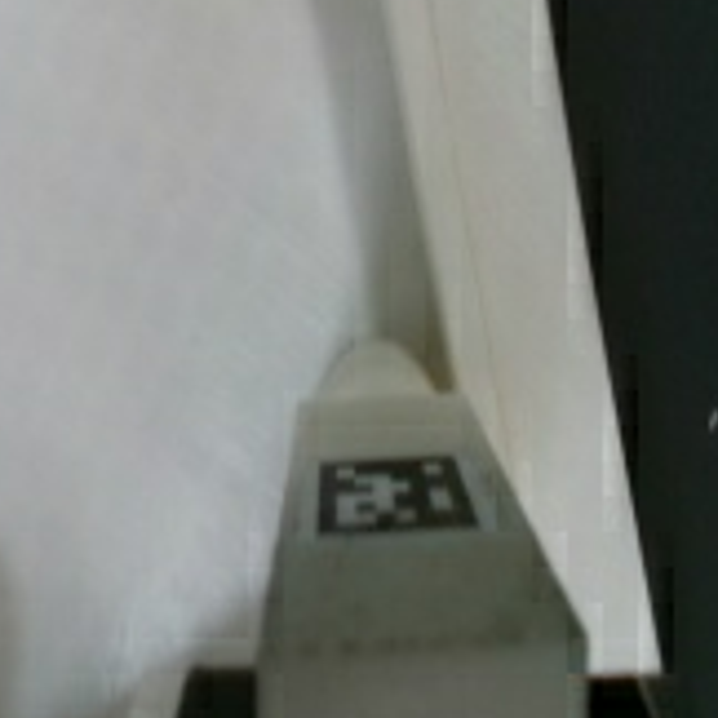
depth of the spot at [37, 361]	16.1 cm
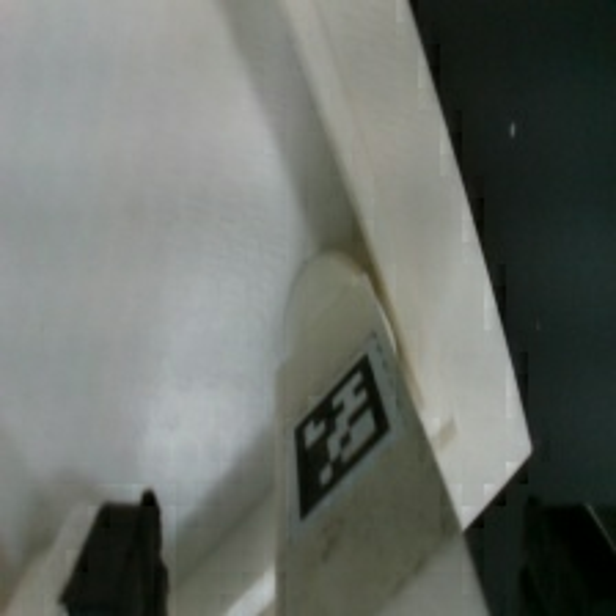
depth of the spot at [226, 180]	13.9 cm
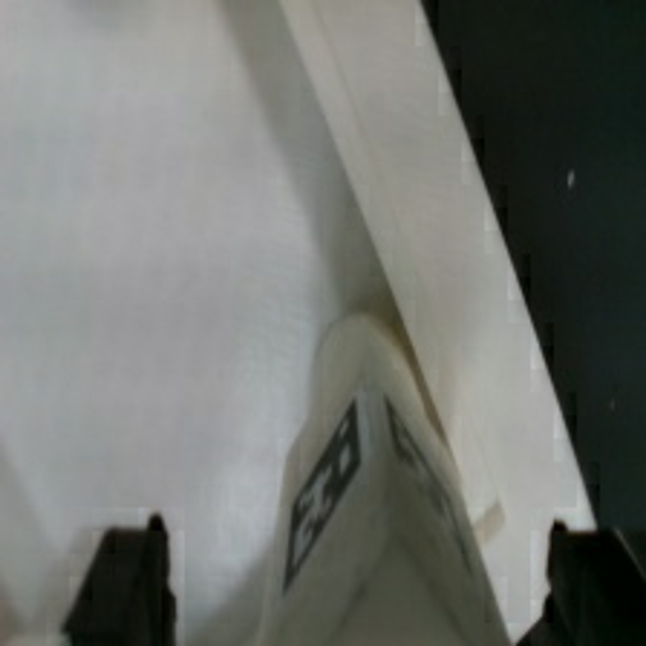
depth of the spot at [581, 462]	15.1 cm
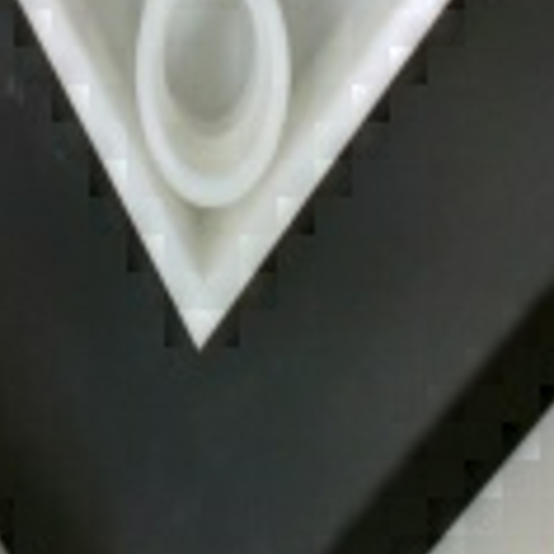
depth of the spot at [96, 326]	19.0 cm
